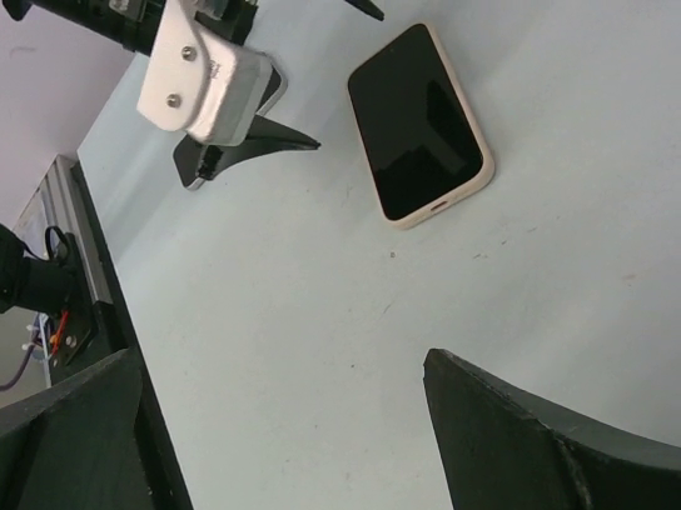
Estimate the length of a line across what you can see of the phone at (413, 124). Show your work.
Real size ≈ 7.5 cm
Opposite edges: (364, 147), (467, 101)
Apparent size = √((467 − 364)² + (147 − 101)²) = 113 px
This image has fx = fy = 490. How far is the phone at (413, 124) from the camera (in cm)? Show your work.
Depth = focal length × real size / apparent size = 490 × 7.5 / 113 = 32.5 cm
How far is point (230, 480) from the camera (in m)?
0.366
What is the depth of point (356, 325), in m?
0.330
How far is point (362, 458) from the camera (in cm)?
29.9
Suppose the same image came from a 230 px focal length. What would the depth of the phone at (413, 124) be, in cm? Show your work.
Depth = focal length × real size / apparent size = 230 × 7.5 / 113 = 15.3 cm
